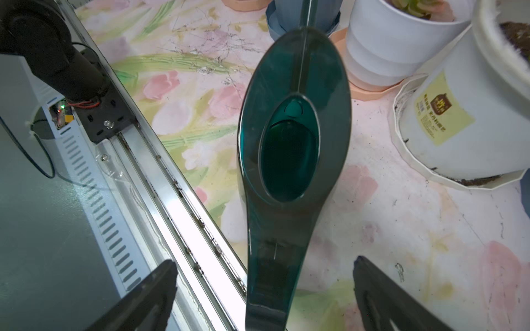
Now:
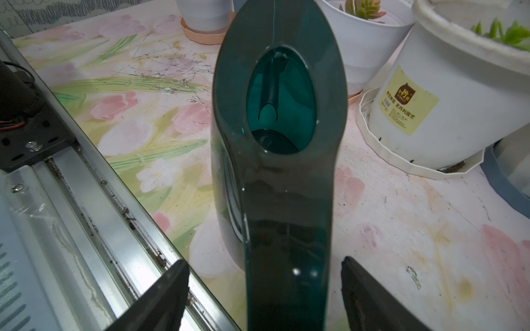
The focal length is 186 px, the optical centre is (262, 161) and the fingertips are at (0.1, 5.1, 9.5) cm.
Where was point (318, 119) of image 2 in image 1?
[316, 170]
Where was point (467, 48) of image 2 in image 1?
[512, 81]
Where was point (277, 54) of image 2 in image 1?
[293, 100]
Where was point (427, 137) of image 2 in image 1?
[454, 152]
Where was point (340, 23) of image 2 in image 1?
[383, 17]
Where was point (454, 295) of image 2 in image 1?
[432, 293]
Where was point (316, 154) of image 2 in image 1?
[306, 205]
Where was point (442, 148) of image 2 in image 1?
[467, 164]
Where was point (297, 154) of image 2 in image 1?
[291, 204]
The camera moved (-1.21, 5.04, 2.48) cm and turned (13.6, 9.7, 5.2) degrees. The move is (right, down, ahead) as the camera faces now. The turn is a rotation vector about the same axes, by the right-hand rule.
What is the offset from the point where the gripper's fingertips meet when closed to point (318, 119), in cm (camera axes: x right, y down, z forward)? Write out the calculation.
Match in image 1: (316, 170)
Lens distortion: small
Without the rotation = (316, 170) rotated by (-13.6, -9.7, -5.2) degrees = (287, 211)
Parallax in y = 211 − 119 = 92 px
Pixels from centre = 211 − 161 = 50 px
Depth = (focal length × move down − pixels from centre × move ahead) / parallax = (186 × 5.04 − 50 × 2.48) / 92 = (937.44 − 124) / 92 = 813.44 / 92 = 8.8 cm
Right of the camera = (x − centre x) × depth / focal length = (318 − 262) × 8.8 / 186 = 2.6 cm
Down from the camera = (y − centre y) × depth / focal length = (119 − 161) × 8.8 / 186 = -2.0 cm
From the fingertips = (right, down, depth) − fingertips = (2.6, -2.0, 8.8) − (0.1, 5.1, 9.5) = (2.5, -7.1, -0.7) cm
Would closing now pinch that exact spot? no
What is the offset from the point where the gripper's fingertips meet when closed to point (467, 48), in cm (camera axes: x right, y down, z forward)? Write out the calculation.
Match in image 1: (512, 81)
Lens distortion: small
Without the rotation = (512, 81) rotated by (-13.6, -9.7, -5.2) degrees = (423, 122)
Parallax in y = 122 − 48 = 74 px
Pixels from centre = 122 − 161 = -39 px
Depth = (focal length × move down − pixels from centre × move ahead) / parallax = (186 × 5.04 − (-39) × 2.48) / 74 = (937.44 − (-96.72)) / 74 = 1034.16 / 74 = 14.0 cm
Right of the camera ≈ 15.5 cm
Down from the camera ≈ -8.0 cm
From the fingertips = (right, down, depth) − fingertips = (15.5, -8.0, 14.0) − (0.1, 5.1, 9.5) = (15.4, -13.1, 4.5) cm
Would closing now pinch that exact spot? no
